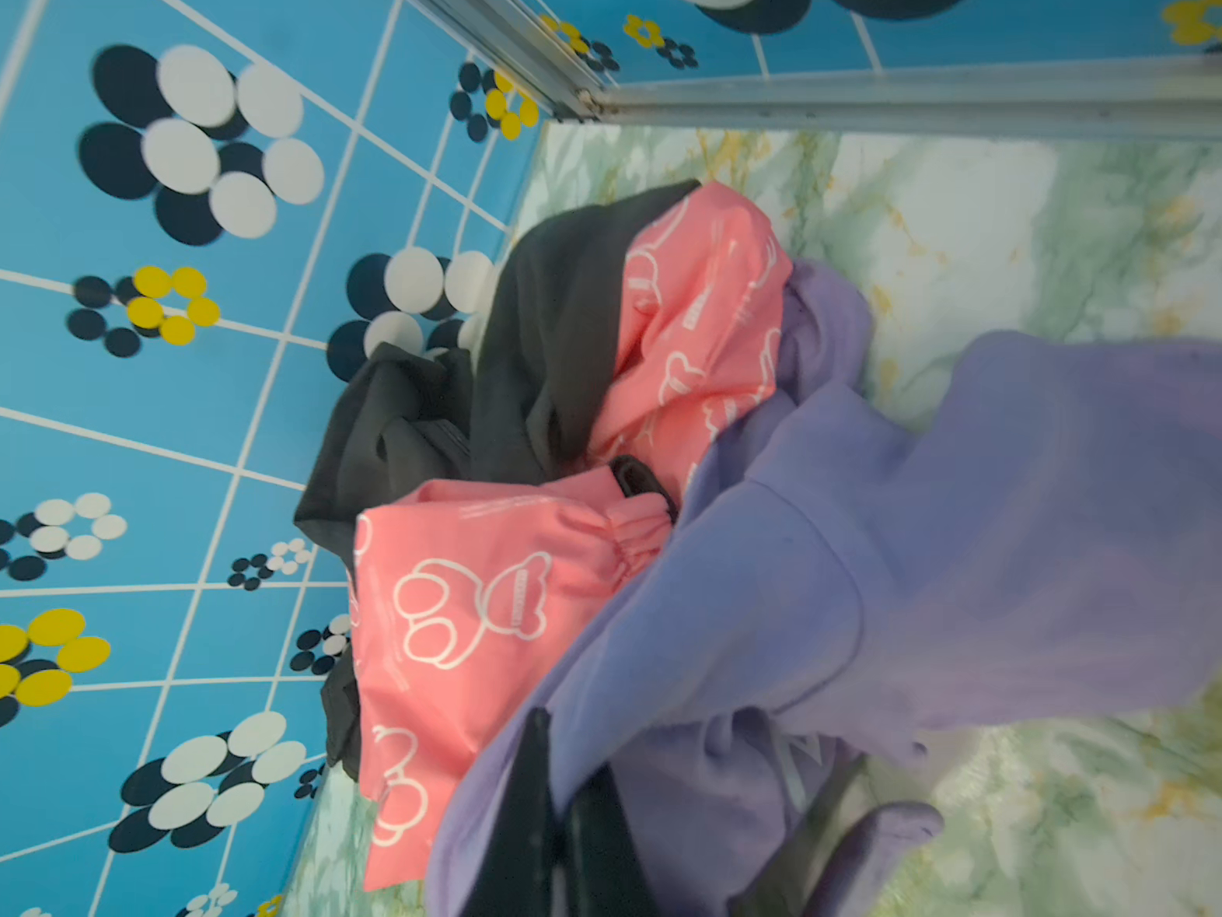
farther one between the salmon-pink garment at (707, 270) and the cloth at (546, 358)	The cloth
the salmon-pink garment at (707, 270) aperture needed	0.07 m
